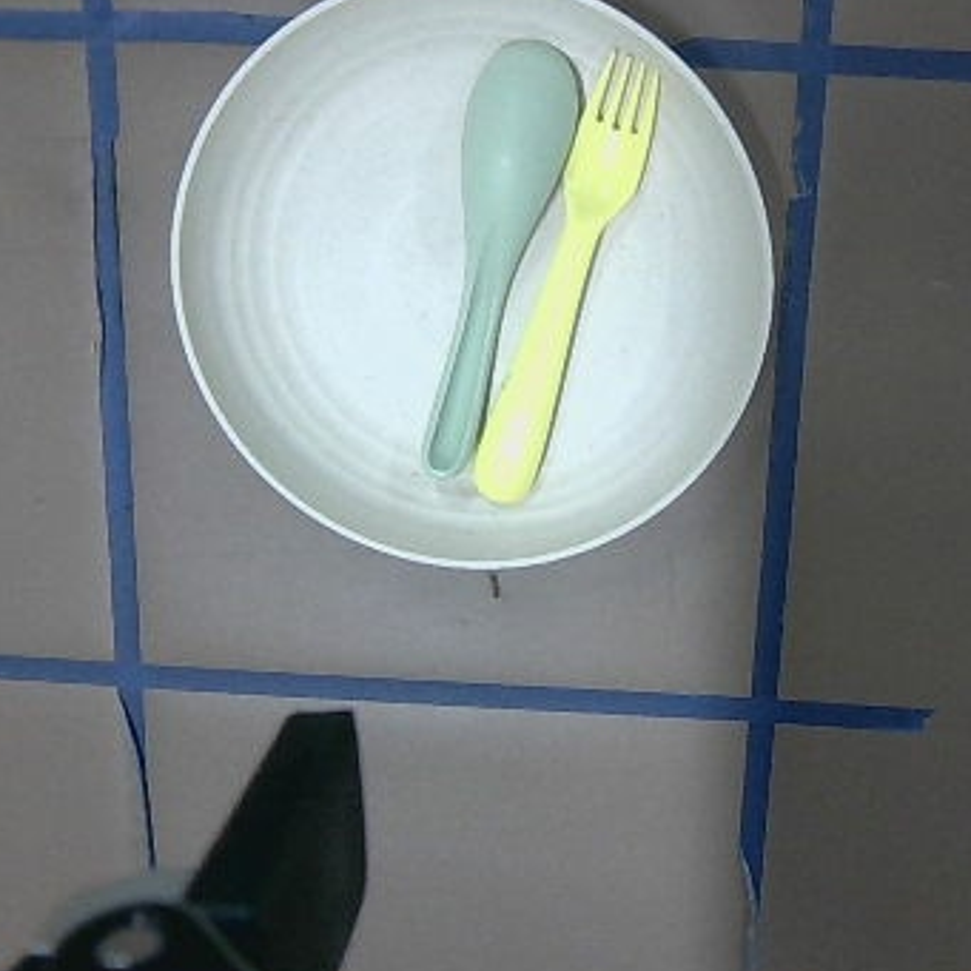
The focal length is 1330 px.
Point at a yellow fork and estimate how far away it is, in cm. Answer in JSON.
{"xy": [610, 152], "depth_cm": 43.3}
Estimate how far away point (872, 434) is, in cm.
46.6
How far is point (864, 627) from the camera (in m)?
0.484
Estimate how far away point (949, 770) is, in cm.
49.7
